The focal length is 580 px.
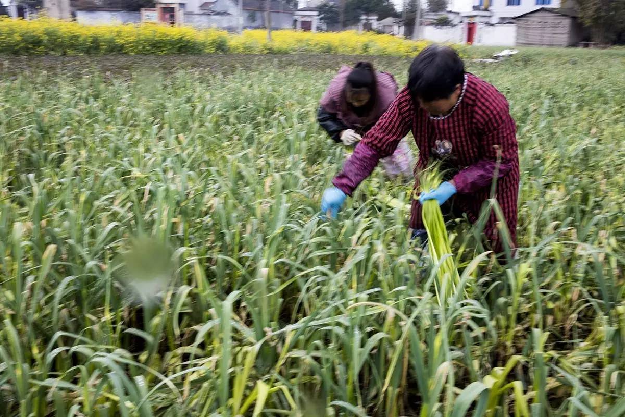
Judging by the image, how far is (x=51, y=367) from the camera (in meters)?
1.77

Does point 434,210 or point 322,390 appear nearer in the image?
point 322,390

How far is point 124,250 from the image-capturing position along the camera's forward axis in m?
2.03

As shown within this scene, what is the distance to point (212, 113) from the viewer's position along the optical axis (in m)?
5.00

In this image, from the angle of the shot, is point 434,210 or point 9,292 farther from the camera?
point 434,210

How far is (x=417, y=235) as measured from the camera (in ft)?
8.32

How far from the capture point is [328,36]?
2064 centimetres

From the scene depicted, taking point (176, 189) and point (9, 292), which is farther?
point (176, 189)

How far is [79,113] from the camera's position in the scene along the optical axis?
440cm

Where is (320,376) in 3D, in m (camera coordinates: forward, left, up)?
(1.53, -0.02, -0.44)

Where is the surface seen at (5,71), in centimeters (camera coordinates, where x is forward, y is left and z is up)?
(821, 437, 195)

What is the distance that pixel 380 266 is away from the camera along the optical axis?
1.94 m

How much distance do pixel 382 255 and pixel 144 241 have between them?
79 centimetres

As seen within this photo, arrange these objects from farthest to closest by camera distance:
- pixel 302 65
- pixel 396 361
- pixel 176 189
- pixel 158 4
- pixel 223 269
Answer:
1. pixel 158 4
2. pixel 302 65
3. pixel 176 189
4. pixel 223 269
5. pixel 396 361

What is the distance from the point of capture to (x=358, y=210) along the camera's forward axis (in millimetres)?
2555

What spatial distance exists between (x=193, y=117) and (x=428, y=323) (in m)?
3.78

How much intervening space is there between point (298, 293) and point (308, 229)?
0.24 m

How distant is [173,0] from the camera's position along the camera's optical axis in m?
34.7

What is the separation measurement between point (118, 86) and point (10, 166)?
3083 millimetres

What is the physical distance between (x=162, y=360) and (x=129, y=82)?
20.2ft

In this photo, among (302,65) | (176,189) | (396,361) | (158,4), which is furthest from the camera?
(158,4)

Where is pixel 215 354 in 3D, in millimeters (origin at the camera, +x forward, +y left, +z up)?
(1594, 268, -403)

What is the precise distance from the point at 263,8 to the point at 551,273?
40.9 m
